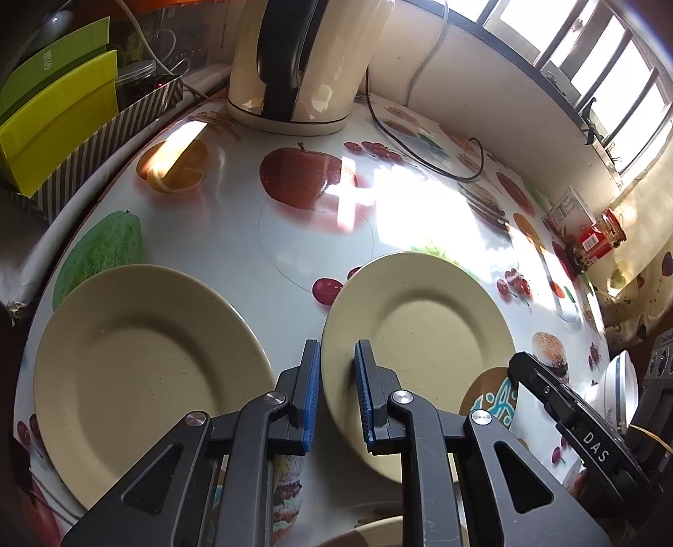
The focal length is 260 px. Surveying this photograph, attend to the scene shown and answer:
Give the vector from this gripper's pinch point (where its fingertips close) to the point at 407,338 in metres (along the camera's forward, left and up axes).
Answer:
(0.015, -0.043, 0.002)

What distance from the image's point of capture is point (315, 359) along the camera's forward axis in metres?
0.104

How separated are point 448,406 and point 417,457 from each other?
0.322ft

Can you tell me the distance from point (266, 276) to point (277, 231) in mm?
34

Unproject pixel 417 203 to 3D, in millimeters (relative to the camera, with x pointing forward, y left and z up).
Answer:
(223, -76, 74)

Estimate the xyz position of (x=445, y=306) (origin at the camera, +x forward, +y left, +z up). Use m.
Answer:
(0.162, -0.075, -0.016)

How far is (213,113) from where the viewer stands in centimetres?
21.0

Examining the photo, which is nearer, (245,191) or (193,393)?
(193,393)

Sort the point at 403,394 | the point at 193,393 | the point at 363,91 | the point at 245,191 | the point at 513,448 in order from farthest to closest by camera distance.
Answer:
the point at 363,91
the point at 245,191
the point at 193,393
the point at 403,394
the point at 513,448

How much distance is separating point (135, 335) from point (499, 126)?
590mm

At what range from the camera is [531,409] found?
15.7 cm

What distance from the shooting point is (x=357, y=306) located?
0.442ft

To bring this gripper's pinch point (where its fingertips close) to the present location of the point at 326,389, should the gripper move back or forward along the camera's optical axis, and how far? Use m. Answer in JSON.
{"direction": "back", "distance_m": 0.022}

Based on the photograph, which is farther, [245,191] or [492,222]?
[492,222]

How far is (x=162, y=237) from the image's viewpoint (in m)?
0.136

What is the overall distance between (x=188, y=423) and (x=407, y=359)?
11.7cm

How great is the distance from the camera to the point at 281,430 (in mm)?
68

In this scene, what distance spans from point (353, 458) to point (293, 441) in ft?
0.231

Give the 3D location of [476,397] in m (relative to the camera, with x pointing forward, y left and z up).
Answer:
(0.135, -0.091, -0.073)

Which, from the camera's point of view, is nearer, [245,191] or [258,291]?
[258,291]

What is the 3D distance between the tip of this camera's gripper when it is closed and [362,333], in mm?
17

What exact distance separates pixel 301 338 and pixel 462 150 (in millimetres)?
397

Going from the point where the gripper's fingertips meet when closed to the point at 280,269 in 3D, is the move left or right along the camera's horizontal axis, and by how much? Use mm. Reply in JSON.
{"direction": "left", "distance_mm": 32}

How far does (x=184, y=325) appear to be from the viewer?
4.24 inches

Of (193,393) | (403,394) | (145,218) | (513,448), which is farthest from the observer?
(145,218)

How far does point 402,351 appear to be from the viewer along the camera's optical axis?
0.141 meters

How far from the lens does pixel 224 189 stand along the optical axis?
0.547ft
